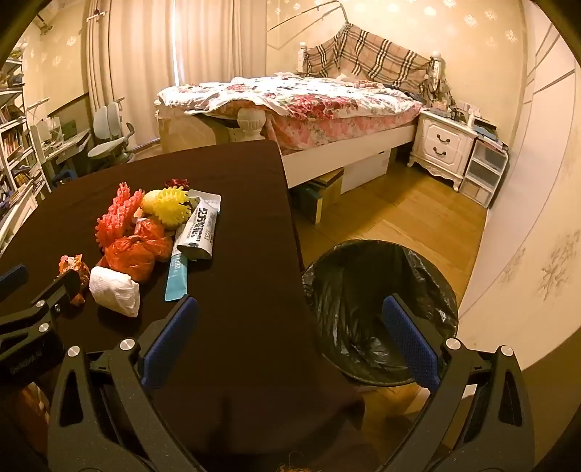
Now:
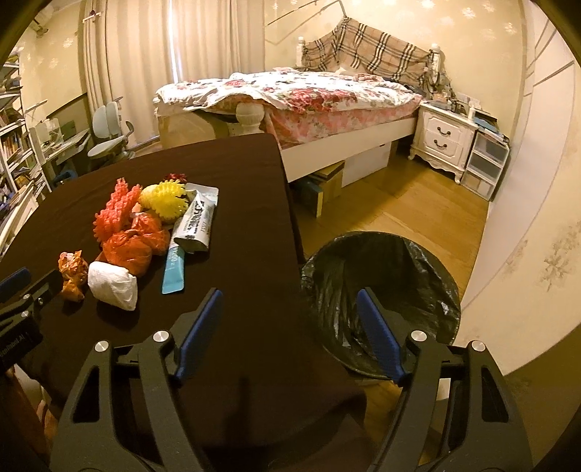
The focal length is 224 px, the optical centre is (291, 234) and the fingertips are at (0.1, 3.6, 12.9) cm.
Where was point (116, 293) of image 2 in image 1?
[119, 299]
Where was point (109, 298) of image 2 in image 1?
[111, 304]
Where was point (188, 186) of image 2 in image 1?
[191, 193]
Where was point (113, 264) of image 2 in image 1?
[116, 270]
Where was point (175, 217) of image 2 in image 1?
[178, 224]
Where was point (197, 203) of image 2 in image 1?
[200, 210]
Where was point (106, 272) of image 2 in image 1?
[109, 278]
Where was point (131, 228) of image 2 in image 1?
[134, 234]
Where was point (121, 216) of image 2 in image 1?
[123, 221]
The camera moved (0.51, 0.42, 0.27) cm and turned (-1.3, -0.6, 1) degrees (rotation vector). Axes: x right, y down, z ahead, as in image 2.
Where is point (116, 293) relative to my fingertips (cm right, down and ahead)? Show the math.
Match in image 1: (119, 299)
Lens distortion: too large to triangulate
Depth: about 13.6 cm
Right of the camera: about -14.2 cm
Down from the camera: about 4.8 cm
Offset = (right, down, depth) - fingertips = (-14.2, 4.8, 13.6) - (0.1, 3.6, 12.9) = (-14.3, 1.2, 0.7) cm
Would closing now pinch that exact spot? no
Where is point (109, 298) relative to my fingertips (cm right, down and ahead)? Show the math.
Match in image 1: (111, 304)
Lens distortion: too large to triangulate
Depth: about 13.8 cm
Right of the camera: about -15.5 cm
Down from the camera: about 5.5 cm
Offset = (right, down, depth) - fingertips = (-15.5, 5.5, 13.8) - (0.1, 3.6, 12.9) = (-15.6, 1.9, 0.9) cm
Would closing now pinch that exact spot? no
